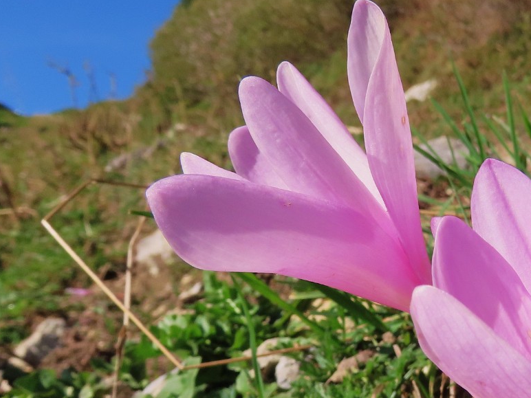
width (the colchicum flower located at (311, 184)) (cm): 5
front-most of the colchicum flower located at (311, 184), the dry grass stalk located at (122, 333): colchicum flower
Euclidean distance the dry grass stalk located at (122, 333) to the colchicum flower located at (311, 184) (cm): 15
